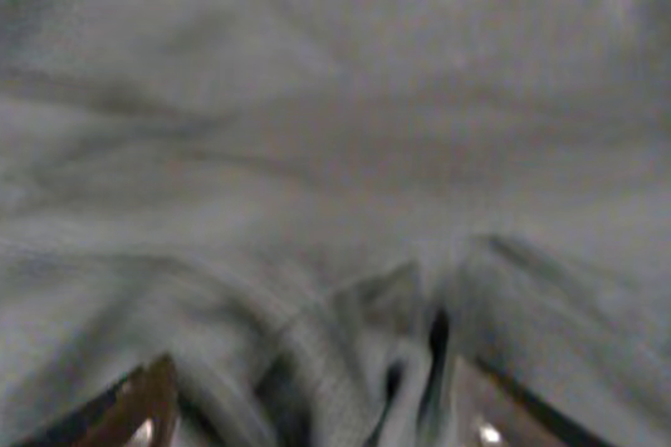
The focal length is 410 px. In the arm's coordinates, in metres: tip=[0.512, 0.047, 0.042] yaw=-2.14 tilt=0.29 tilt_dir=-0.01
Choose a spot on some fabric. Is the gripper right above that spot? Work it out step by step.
Fabric: pixel (318, 193)
Going straight down, the gripper lands at: (346, 299)
Offset right in the picture ≈ -0.010 m
Offset up in the picture ≈ 0.036 m
Picture right, in the arm's axes = (cos(yaw), sin(yaw)) = (cos(-2.14), sin(-2.14)) = (-0.539, -0.842)
Picture up, in the arm's axes = (-sin(yaw), cos(yaw)) = (0.842, -0.539)
Move = offset right * picture right + offset up * picture up = -0.010 * (-0.539, -0.842) + 0.036 * (0.842, -0.539) = (0.036, -0.011) m
Target = tip + move = (0.512, 0.047) + (0.036, -0.011) = (0.548, 0.036) m
Length of the move = sqrt(0.036^2 + (-0.011)^2) = 0.038 m
Lined up (within 0.02 m)? 0.038 >= 0.02, so no
